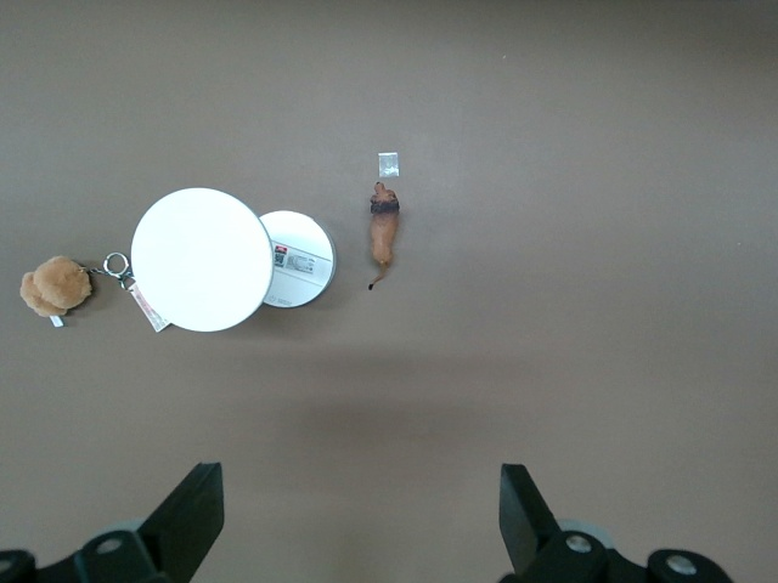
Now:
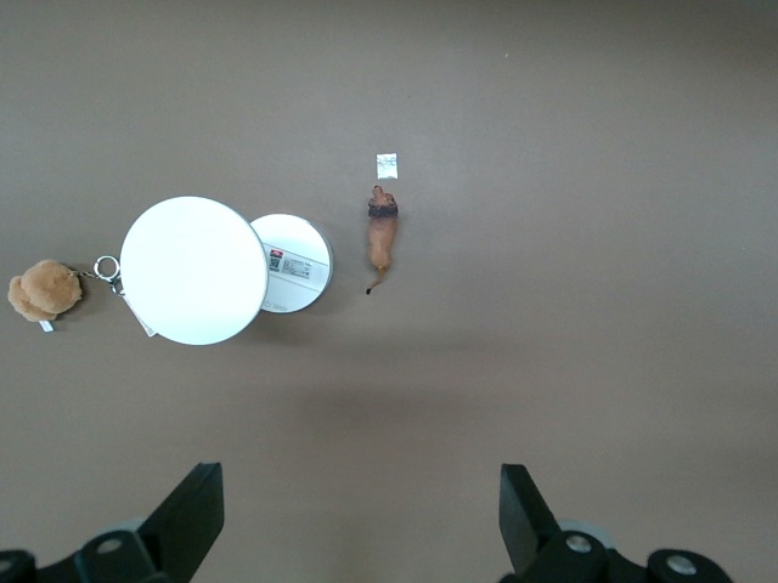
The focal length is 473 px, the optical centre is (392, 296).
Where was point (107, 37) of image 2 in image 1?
[118, 41]
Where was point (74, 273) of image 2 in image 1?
[84, 270]
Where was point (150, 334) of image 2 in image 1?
[158, 329]
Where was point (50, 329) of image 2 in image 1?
[60, 324]
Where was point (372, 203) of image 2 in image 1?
[374, 199]
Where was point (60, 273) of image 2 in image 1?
[70, 269]
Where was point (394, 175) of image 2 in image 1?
[395, 173]
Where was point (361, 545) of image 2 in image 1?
[364, 539]
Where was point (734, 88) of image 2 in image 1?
[726, 87]
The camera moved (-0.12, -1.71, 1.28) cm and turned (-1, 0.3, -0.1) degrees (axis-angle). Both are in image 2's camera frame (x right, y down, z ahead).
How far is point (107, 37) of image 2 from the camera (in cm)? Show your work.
Match in image 1: (118, 41)
Lens distortion: small
Without the rotation = (118, 41) rotated by (1, -0.3, 0.1) degrees = (112, 29)
Shift in y = 29 - 37 = -8 px, too small to triangulate
Estimated depth ≈ 54.9 cm
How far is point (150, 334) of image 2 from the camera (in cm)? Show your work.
Match in image 1: (158, 329)
Lens distortion: small
Without the rotation = (158, 329) rotated by (1, -0.3, 0.1) degrees = (155, 320)
Shift in y = 320 - 334 = -14 px
Pixels from centre = 320 - 296 = 24 px
Depth = (focal length · move down - pixels from centre · move ahead) / shift = (473 · (-1.71) - 24 · 1.28) / (-14) = (-808.83 - 30.72) / (-14) = -839.55 / (-14) = 60.0 cm
